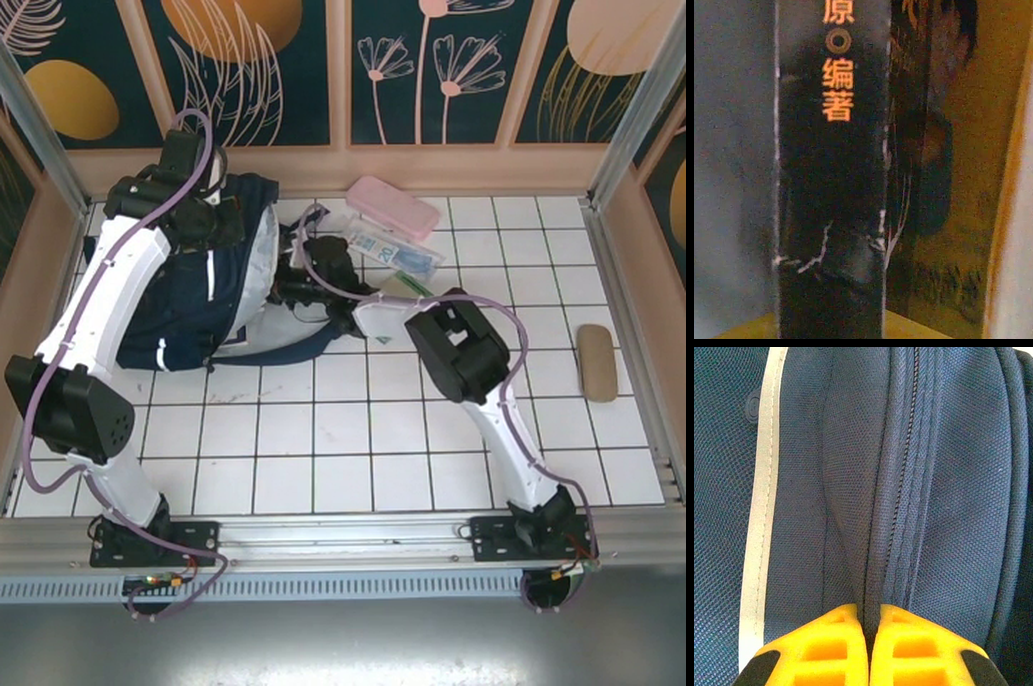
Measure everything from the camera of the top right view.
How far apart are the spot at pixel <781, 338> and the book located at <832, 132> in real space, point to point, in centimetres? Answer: 2.6 centimeters
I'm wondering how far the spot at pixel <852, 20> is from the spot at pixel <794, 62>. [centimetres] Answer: 0.8 centimeters
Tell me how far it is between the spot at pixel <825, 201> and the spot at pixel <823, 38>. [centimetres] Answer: 1.9 centimeters
